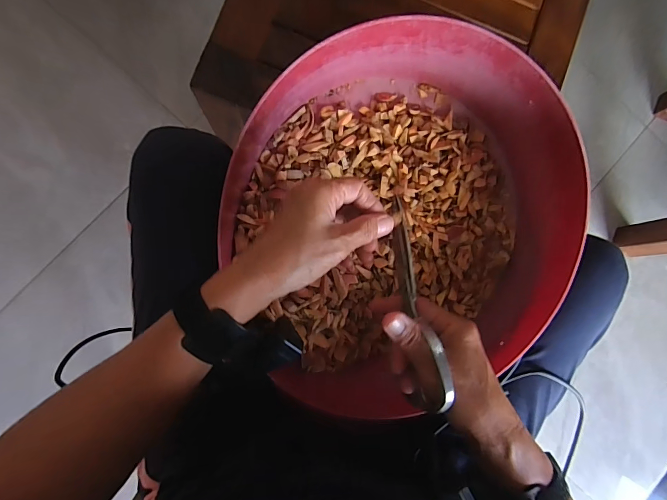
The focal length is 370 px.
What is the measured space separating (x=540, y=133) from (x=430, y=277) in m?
0.191

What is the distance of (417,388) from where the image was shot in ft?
0.996

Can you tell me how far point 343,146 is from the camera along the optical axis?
0.427 metres

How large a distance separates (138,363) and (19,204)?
766mm

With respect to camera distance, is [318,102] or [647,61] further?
[647,61]

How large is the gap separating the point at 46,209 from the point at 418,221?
2.577ft

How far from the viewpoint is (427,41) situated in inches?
13.10

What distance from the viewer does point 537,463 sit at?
0.883 feet

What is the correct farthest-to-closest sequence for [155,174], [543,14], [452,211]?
[543,14]
[452,211]
[155,174]

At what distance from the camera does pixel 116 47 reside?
84.1cm

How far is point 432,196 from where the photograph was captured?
419 millimetres

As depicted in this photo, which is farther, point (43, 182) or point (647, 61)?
point (647, 61)

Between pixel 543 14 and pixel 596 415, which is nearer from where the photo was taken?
pixel 543 14

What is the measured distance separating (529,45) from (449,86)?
16.1 cm

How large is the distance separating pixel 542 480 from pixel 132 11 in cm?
110.8

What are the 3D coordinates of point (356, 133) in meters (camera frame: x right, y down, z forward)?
(0.028, -0.132, 0.428)

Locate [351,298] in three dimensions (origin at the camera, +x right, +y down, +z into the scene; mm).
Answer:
(23, 59, 434)

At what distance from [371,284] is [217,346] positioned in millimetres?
233

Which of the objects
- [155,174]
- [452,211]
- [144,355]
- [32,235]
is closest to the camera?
[144,355]

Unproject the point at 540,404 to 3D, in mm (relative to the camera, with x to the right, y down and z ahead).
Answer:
(225, 168, 382)

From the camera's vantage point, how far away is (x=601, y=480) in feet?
2.666

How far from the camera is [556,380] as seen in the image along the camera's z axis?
38.2cm

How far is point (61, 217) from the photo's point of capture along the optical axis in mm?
796
